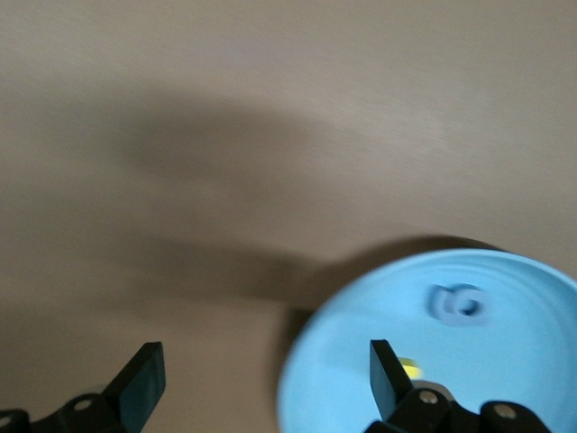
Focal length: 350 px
What's the distance to point 132,336 from the camera position in inches? Reply in plain English. The depth of point 132,336 is 8.6 in.
Point 77,188 is how far from the camera in inches? Reply in plain English. The range from the camera to point 77,188 is 7.8 in.
Give the depth of point 62,313 relative to the camera. (Unit: inches) Reply in plain English. From the look of it, point 62,313 is 8.5 in from the camera.
is point 420,125 closer than 3 in to the camera Nope
Find out if point 421,271 is farther than 6.1 in from the camera Yep
